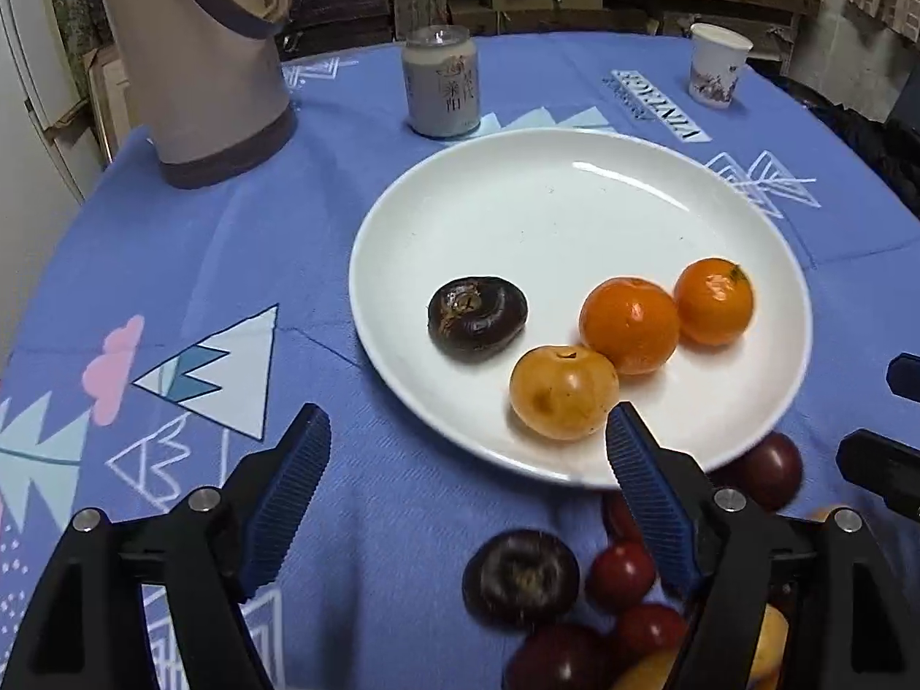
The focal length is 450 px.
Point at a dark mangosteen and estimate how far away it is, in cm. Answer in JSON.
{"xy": [477, 317], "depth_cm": 21.0}
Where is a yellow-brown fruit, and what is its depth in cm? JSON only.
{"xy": [564, 392], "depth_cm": 16.4}
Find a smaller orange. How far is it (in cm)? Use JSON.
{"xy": [714, 301], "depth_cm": 19.6}
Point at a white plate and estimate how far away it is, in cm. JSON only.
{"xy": [541, 190], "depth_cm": 30.9}
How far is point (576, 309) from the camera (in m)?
0.24
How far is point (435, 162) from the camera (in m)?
0.29
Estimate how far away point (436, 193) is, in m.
0.29
